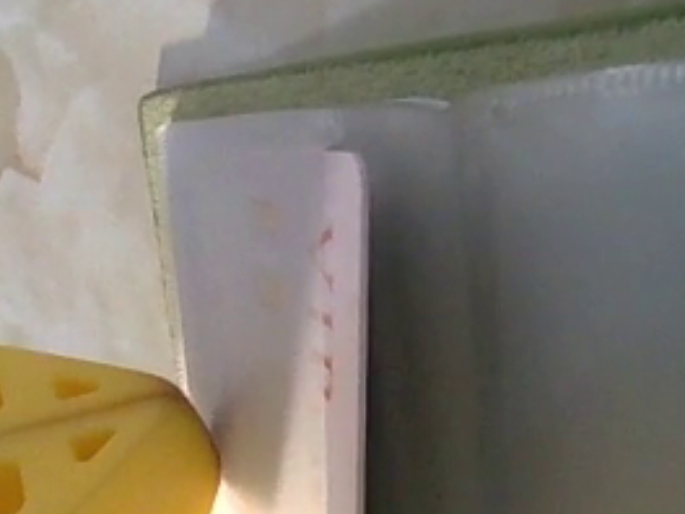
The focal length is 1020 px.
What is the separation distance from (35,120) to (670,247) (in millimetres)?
140

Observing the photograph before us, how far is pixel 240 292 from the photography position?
13.5cm

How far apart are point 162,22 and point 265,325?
49mm

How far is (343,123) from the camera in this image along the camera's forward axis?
0.371ft

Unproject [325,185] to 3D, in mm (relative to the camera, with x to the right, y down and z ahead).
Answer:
(-2, -8, 114)

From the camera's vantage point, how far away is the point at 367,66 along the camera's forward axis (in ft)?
0.371

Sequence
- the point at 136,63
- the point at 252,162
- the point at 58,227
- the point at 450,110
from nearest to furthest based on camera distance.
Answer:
the point at 450,110 < the point at 252,162 < the point at 136,63 < the point at 58,227

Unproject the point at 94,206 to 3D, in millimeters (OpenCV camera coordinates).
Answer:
(-43, -9, 177)

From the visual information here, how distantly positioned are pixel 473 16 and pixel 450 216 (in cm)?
2.0

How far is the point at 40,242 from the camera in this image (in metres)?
0.200

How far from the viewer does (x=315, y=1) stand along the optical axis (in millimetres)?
120

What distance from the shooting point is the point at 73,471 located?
120 mm

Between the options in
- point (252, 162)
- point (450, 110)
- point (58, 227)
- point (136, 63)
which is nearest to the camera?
point (450, 110)

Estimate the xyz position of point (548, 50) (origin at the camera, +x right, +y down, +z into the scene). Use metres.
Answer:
(0.019, -0.019, 0.092)

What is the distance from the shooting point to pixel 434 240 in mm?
104

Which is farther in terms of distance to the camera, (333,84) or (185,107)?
(185,107)

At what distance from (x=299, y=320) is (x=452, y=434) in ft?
0.084

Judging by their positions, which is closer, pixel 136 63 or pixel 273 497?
pixel 273 497

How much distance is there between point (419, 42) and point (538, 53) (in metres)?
0.018

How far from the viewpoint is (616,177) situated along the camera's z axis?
8.5 cm

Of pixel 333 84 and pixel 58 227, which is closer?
pixel 333 84

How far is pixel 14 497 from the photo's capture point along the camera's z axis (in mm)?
122
